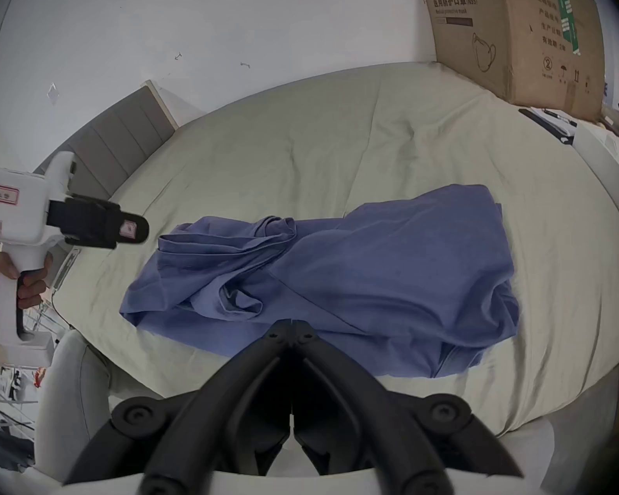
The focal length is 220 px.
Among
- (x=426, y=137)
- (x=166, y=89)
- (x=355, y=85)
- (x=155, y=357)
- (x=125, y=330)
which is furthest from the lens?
(x=166, y=89)

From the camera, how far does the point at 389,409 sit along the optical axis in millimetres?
50

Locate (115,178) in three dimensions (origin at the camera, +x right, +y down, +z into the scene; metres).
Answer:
(-0.881, -0.300, 0.715)

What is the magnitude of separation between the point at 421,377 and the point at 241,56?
1260 millimetres

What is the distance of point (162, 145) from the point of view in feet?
2.983

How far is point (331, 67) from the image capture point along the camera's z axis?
799mm

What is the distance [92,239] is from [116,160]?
95.5 cm

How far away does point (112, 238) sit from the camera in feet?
0.539

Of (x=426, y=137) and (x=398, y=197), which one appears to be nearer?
(x=398, y=197)

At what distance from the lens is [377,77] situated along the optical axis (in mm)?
602

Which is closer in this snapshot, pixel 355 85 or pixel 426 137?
pixel 426 137

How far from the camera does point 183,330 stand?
0.657 ft

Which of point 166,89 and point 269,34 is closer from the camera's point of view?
point 269,34

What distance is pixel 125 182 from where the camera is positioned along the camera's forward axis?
29.04 inches

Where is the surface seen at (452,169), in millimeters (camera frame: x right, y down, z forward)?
(199, -101, 254)

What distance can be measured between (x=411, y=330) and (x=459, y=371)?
0.183 feet

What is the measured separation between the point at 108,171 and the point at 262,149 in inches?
33.08

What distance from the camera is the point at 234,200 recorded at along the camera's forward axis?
34.2 cm

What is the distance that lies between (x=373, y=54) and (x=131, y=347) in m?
1.239

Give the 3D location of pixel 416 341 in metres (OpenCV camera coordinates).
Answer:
(0.081, 0.071, 0.147)

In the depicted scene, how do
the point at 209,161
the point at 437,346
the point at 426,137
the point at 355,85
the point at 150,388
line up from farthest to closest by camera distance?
1. the point at 355,85
2. the point at 209,161
3. the point at 426,137
4. the point at 150,388
5. the point at 437,346

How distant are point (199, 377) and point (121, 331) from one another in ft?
0.563

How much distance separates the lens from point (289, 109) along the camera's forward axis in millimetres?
564
